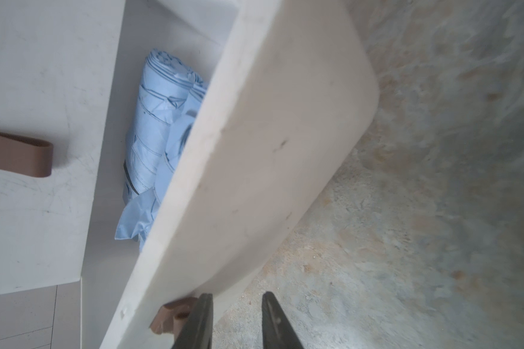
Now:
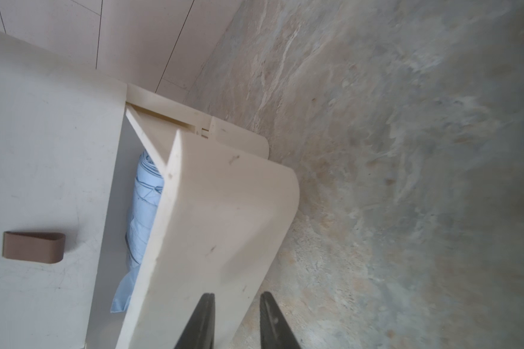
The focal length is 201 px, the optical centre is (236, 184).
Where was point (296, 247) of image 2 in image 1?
[334, 186]
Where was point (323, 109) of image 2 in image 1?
[397, 10]
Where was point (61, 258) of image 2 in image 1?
[49, 174]
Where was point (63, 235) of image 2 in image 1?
[50, 144]
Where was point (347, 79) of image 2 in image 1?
out of view
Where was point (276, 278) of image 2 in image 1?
[302, 220]
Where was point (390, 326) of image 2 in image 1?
[458, 266]
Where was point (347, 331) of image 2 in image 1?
[395, 272]
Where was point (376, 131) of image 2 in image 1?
[484, 29]
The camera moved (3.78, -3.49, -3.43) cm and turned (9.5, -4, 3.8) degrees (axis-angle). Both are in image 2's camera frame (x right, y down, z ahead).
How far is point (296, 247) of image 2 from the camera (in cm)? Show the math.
Same point in image 1: (334, 186)
Lens distortion: small
With the camera's turn undone = (334, 186) rotated by (-9.5, 4, -3.8) degrees = (355, 213)
Disparity in x = 355 - 296 = 59 px
Pixels from centre = 355 - 236 = 119 px
Depth = (focal length × move right - pixels from centre × move ahead) / disparity = (201 × 3.78 - 119 × (-3.43)) / 59 = (759.78 - (-408.17)) / 59 = 1167.95 / 59 = 19.8 cm
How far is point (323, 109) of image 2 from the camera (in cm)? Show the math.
Same point in image 1: (397, 10)
Lens distortion: small, but non-square pixels can throw off triangulation
Depth by eye ≈ 19.1 cm
